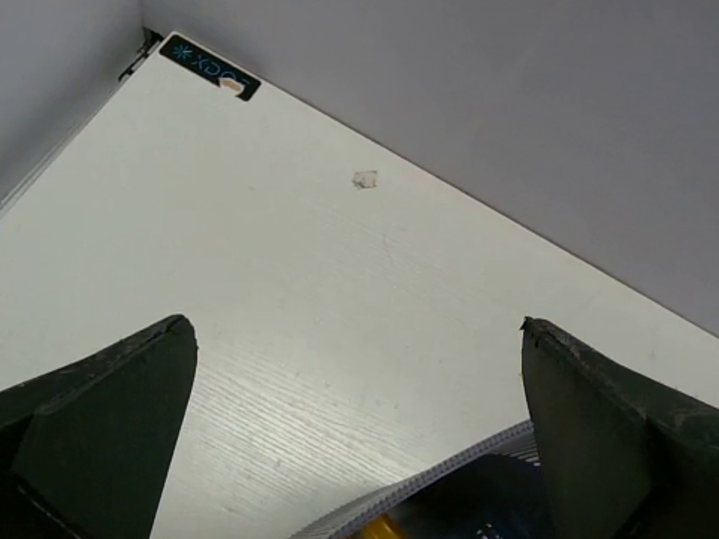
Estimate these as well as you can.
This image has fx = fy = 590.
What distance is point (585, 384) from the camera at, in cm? 10.1
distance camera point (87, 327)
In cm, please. 51.4
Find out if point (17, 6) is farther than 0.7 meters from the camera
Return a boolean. false
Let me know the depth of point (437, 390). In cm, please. 57.2
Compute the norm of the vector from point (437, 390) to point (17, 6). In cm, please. 49.4
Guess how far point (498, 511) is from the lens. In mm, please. 398
